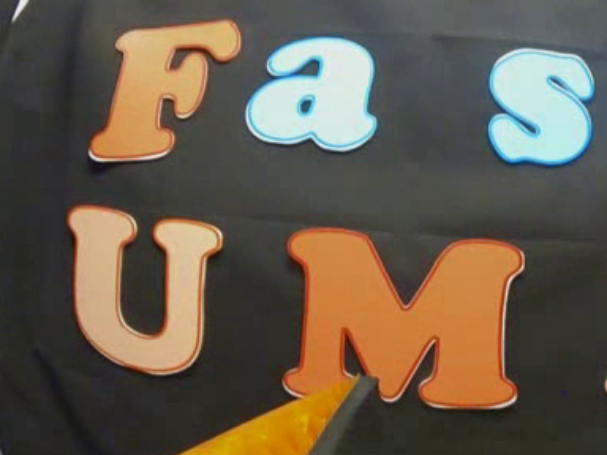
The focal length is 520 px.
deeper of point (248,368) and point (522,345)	point (248,368)
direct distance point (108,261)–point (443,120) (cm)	57.1
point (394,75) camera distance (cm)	69.1
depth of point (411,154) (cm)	66.9
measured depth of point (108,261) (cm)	75.8
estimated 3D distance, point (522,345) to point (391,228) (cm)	24.6
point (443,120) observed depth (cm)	66.3
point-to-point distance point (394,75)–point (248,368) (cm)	52.8
